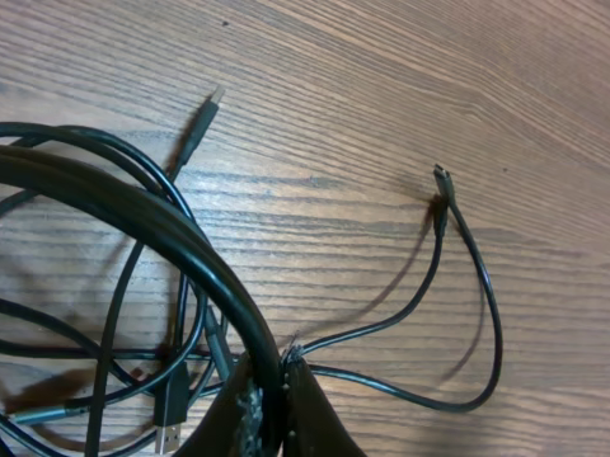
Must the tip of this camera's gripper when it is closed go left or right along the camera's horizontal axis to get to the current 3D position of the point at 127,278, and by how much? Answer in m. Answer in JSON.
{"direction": "left", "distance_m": 0.081}

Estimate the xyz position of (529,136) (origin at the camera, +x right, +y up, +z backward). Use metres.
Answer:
(0.189, 0.078, -0.361)

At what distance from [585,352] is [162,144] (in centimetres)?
39.5

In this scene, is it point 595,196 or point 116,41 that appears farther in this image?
point 595,196

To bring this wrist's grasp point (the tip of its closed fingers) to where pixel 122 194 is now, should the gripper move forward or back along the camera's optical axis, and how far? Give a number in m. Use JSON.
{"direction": "back", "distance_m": 0.028}

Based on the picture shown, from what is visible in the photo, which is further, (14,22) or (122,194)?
(14,22)

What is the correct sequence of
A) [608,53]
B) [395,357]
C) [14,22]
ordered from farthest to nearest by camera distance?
[608,53], [395,357], [14,22]

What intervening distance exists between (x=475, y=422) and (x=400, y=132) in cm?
21.9

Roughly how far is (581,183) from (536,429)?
22.0cm

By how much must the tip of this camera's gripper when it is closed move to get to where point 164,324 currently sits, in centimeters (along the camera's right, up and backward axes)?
(-6.6, -1.6, -11.5)

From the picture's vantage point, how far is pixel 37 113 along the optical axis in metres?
0.187

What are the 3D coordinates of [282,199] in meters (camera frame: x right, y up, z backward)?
(-0.014, 0.017, -0.246)

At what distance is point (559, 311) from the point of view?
1.200 ft

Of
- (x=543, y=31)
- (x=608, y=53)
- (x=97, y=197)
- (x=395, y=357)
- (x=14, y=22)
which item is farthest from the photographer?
(x=608, y=53)

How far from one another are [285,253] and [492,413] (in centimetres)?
21.2

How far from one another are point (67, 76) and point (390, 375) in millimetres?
257

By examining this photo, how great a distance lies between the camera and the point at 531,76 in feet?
1.205

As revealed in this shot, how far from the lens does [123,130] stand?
20.5cm

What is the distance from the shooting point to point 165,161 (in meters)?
0.215

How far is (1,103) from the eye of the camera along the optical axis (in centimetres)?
18.0

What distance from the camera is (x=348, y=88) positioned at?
0.899 feet

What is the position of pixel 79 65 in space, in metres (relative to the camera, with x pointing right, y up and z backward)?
(-0.112, 0.081, -0.197)

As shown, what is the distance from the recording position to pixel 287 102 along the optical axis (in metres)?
0.252

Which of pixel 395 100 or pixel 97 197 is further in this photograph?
pixel 395 100

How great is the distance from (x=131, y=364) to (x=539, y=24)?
16.71 inches

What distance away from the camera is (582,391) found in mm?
374

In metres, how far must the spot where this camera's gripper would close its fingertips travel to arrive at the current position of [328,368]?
0.168
